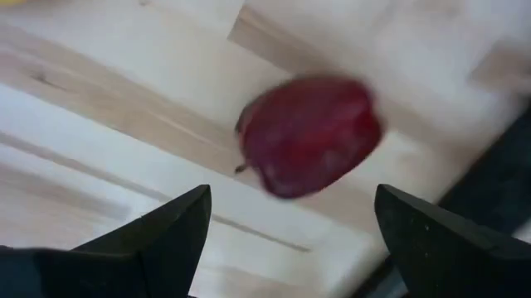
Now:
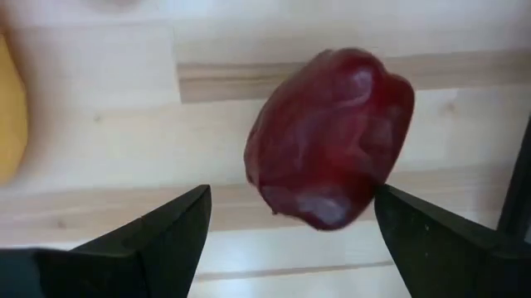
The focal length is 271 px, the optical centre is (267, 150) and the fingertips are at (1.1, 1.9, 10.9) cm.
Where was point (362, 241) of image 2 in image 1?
[287, 219]
